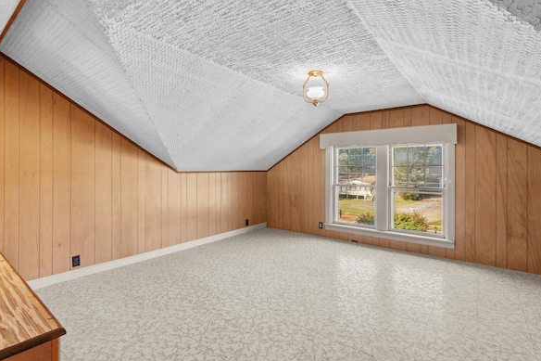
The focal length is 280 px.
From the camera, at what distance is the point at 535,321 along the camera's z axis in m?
2.14

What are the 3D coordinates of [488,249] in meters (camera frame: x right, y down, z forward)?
(2.58, 0.81, 3.32)

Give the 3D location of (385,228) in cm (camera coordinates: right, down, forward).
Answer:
(166, 69, 406)

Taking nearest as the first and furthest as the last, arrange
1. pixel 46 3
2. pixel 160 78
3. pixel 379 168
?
1. pixel 46 3
2. pixel 160 78
3. pixel 379 168

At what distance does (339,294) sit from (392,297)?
46 cm

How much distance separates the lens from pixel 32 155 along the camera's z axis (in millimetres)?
2672

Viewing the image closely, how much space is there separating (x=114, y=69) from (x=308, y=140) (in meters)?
3.20

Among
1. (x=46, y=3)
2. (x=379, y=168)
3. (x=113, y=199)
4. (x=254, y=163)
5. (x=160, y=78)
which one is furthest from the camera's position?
(x=254, y=163)

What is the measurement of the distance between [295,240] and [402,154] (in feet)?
6.65

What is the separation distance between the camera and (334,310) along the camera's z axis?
2.31 meters

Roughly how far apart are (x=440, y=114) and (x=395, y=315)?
8.51 ft

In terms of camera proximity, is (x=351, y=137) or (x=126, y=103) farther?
(x=351, y=137)

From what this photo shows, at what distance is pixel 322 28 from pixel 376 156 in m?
2.76

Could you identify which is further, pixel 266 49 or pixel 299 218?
pixel 299 218

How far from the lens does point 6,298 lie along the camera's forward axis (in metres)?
1.16

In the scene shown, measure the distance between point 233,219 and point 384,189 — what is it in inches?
96.5

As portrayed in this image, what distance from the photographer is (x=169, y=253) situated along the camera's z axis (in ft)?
12.5

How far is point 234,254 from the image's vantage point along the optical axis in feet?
12.4

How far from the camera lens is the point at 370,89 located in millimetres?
2999

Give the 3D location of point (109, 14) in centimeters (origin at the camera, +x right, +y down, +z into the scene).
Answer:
(-93, -96, 163)

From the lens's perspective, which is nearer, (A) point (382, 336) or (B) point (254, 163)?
(A) point (382, 336)

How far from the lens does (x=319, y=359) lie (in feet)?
5.69

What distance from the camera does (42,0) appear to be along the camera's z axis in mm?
1732
